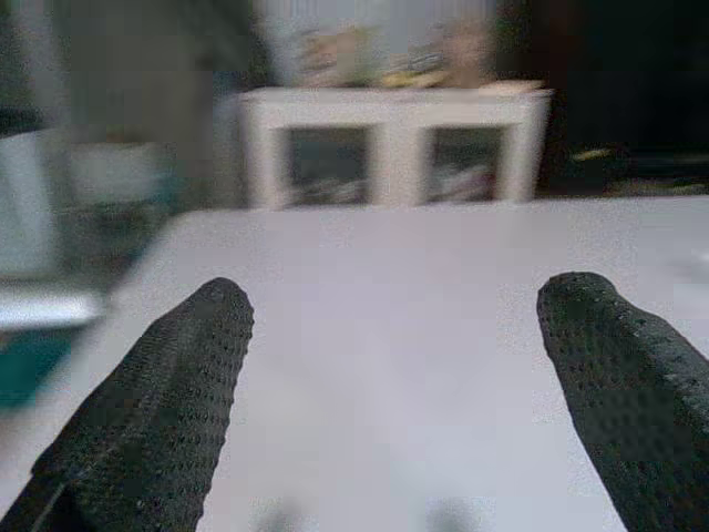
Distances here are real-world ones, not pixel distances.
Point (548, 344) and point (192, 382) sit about 7.4 centimeters from each other.
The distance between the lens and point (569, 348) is 8.9 centimeters.
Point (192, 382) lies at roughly 7.1 centimeters from the camera.
